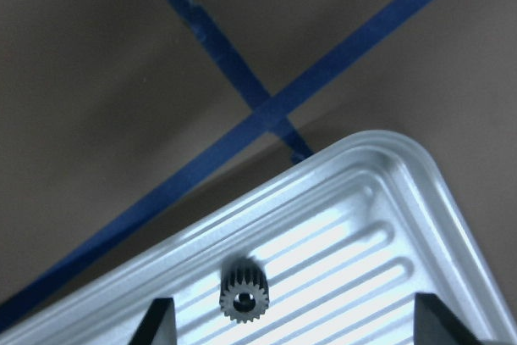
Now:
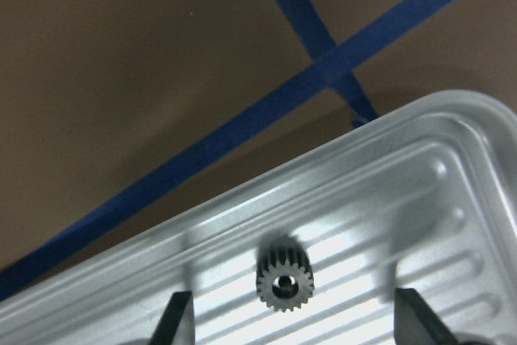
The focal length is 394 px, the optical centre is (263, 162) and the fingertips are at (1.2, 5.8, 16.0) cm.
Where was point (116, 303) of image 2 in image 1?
[100, 326]
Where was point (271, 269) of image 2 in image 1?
[230, 289]
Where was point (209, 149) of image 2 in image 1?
[170, 190]
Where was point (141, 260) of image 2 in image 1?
[120, 288]
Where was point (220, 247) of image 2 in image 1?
[187, 272]
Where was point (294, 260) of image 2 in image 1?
[250, 279]
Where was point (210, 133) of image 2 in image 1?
[170, 177]
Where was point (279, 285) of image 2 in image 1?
[240, 300]
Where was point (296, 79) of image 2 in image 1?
[240, 126]
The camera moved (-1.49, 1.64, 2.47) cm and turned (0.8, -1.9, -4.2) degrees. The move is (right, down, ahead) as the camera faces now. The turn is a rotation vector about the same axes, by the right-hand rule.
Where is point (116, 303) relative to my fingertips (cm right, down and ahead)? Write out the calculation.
Match in image 1: (100, 326)
Lens distortion: small, but there's too little parallax to triangulate reliably
Depth ≈ 15.8 cm
Right of the camera = (x - centre x) * depth / focal length = (116 - 263) * 15.8 / 394 = -5.9 cm
Down from the camera = (y - centre y) * depth / focal length = (303 - 162) * 15.8 / 394 = 5.7 cm
From the fingertips = (right, down, depth) - fingertips = (-5.9, 5.7, 15.8) - (1.2, 5.8, 16.0) = (-7.1, -0.1, -0.2) cm
Would closing now pinch that exact spot? no
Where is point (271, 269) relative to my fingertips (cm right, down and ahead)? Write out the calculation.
Match in image 1: (230, 289)
Lens distortion: small
Without the rotation = (230, 289) rotated by (-0.8, 1.9, 4.2) degrees = (234, 292)
Parallax in x = 234 - 271 = -37 px
Pixels from centre = 234 - 263 = -29 px
Depth = (focal length * move right - pixels from centre * move ahead) / parallax = (394 * (-1.49) - (-29) * 2.47) / (-37) = (-587.06 - (-71.63)) / (-37) = -515.43 / (-37) = 13.9 cm
Right of the camera = (x - centre x) * depth / focal length = (271 - 263) * 13.9 / 394 = 0.3 cm
Down from the camera = (y - centre y) * depth / focal length = (269 - 162) * 13.9 / 394 = 3.8 cm
From the fingertips = (right, down, depth) - fingertips = (0.3, 3.8, 13.9) - (1.2, 5.8, 16.0) = (-0.9, -2.0, -2.1) cm
Would closing now pinch that exact spot? no
